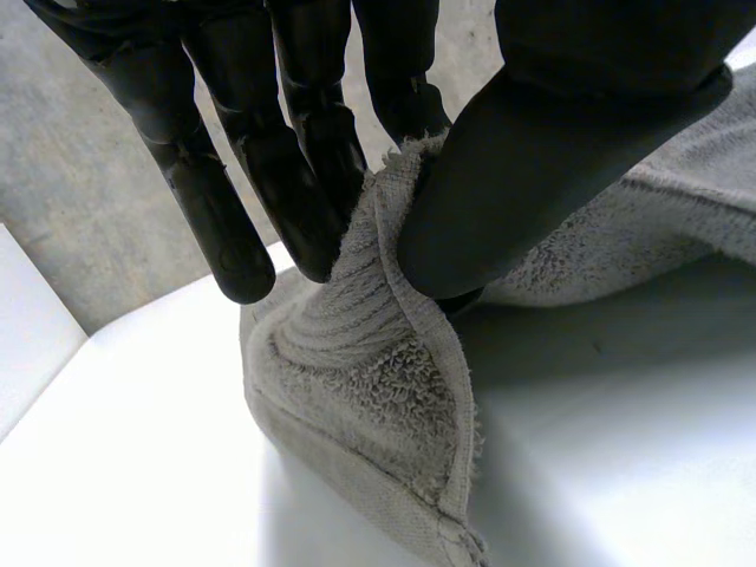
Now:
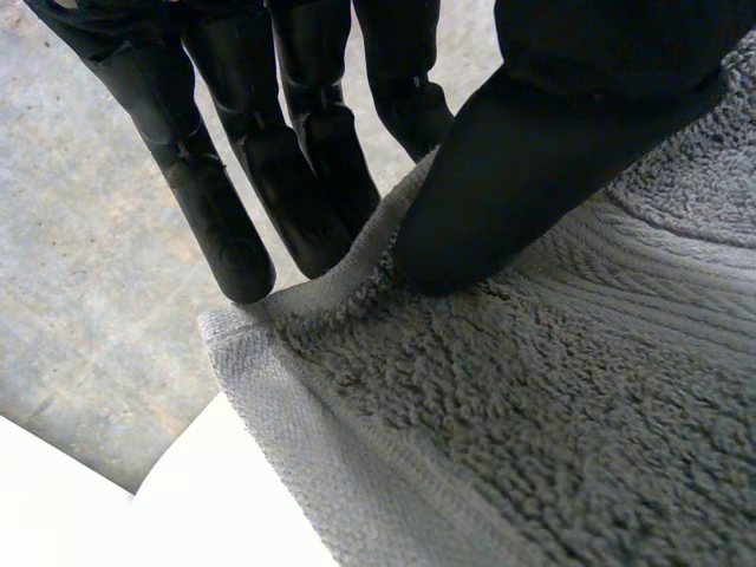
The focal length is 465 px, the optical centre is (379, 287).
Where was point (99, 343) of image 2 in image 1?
[106, 205]
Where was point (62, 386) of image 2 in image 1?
[63, 227]
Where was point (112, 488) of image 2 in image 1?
[74, 324]
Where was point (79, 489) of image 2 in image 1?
[48, 313]
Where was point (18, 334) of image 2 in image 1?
[44, 171]
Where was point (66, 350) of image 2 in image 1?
[78, 200]
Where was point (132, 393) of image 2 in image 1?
[118, 256]
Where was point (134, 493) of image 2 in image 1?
[89, 335]
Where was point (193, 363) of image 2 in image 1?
[176, 252]
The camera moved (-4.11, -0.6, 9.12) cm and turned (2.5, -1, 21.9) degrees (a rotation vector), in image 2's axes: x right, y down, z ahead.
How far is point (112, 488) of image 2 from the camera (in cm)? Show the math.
In image 1: (74, 324)
Lens distortion: small
With the camera's turn undone = (74, 324) rotated by (-2.5, 1, -21.9) degrees = (122, 453)
Disparity in y = 453 - 488 = -35 px
Pixels from centre = 453 - 287 = 166 px
Depth = (focal length * move down - pixels from centre * move ahead) / disparity = (465 * (-0.6) - 166 * 9.12) / (-35) = (-279 - 1513.92) / (-35) = -1792.92 / (-35) = 51.2 cm
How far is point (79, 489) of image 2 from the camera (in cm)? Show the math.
In image 1: (48, 313)
Lens distortion: small
With the camera's turn undone = (48, 313) rotated by (-2.5, 1, -21.9) degrees = (94, 452)
Disparity in y = 452 - 489 = -37 px
Pixels from centre = 452 - 287 = 165 px
Depth = (focal length * move down - pixels from centre * move ahead) / disparity = (465 * (-0.6) - 165 * 9.12) / (-37) = (-279 - 1504.8) / (-37) = -1783.8 / (-37) = 48.2 cm
